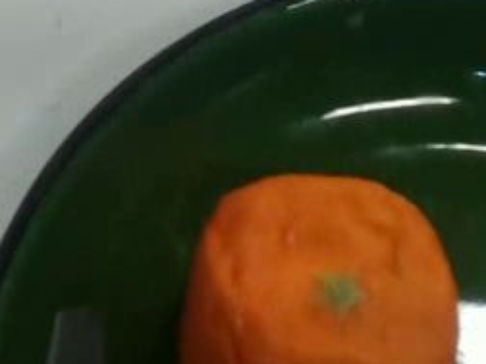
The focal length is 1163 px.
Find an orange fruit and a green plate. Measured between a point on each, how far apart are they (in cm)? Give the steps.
Orange fruit: pixel (323, 326), depth ~ 22.3 cm
Green plate: pixel (133, 166), depth ~ 26.3 cm
Gap in the image plane ~ 4.7 cm
Depth gap = 26.3 - 22.3 = 4.0 cm
Straight-line distance = sqrt(gap in the image plane**2 + depth gap**2) = sqrt(4.7**2 + 4.0**2) = 6.2 cm
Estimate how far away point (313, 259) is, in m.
0.230
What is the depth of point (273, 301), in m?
0.225
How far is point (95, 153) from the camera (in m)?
0.255
